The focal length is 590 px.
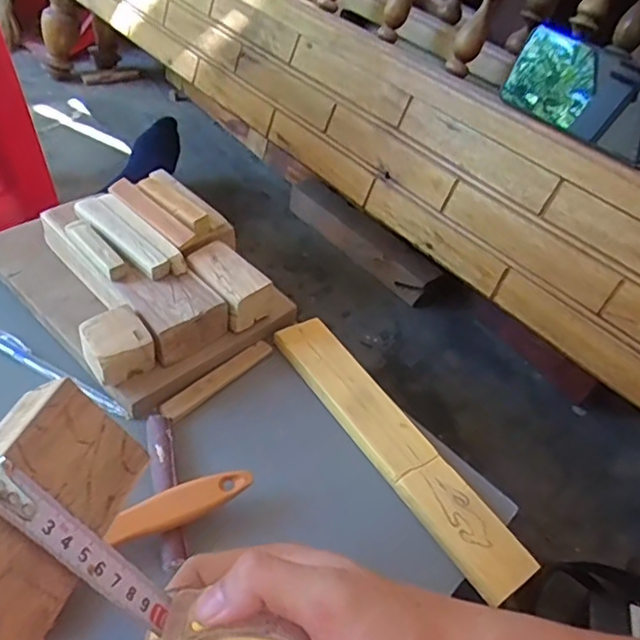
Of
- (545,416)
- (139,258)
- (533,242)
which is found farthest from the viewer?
(545,416)

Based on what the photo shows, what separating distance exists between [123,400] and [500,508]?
0.27 metres

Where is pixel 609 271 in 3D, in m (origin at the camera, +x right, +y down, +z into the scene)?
(0.277, -0.046, 0.562)

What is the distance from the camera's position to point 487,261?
2.118 ft

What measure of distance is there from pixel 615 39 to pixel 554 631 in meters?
0.66

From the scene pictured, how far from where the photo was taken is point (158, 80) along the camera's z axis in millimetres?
1406

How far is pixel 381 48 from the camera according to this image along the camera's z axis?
71.5cm

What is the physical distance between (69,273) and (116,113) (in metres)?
0.93

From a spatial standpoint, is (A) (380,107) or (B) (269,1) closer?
(A) (380,107)

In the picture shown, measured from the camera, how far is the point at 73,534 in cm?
23.7

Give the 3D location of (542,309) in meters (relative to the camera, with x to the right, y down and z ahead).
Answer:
(0.230, -0.011, 0.607)

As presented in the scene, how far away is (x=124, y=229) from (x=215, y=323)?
4.07 inches

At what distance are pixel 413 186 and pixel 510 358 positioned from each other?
0.31 meters

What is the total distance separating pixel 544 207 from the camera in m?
0.60

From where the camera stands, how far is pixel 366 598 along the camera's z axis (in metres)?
0.24

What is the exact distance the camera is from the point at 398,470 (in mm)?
398

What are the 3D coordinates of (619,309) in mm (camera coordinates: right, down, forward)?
(286, -10, 560)

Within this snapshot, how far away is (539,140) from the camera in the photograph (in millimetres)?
595

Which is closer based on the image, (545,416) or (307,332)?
(307,332)

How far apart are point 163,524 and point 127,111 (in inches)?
45.15

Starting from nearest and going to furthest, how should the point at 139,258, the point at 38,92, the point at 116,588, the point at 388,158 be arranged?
the point at 116,588 < the point at 139,258 < the point at 388,158 < the point at 38,92

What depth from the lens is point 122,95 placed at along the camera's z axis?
4.421ft

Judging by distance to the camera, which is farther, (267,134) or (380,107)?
(267,134)
